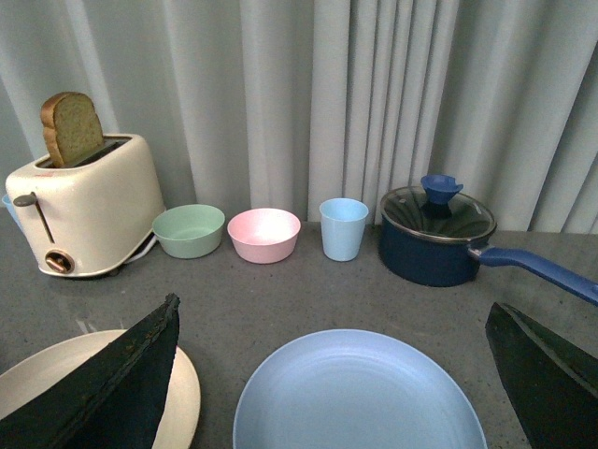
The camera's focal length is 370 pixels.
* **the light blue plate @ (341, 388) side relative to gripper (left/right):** right
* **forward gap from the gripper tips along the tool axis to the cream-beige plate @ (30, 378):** 17 cm
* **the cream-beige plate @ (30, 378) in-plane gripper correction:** 28 cm to the left, then 25 cm down
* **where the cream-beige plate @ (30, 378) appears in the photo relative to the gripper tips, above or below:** below
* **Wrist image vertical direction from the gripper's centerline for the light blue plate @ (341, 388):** down
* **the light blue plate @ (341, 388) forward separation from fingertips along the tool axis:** 18 cm
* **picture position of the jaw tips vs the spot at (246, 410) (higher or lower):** higher
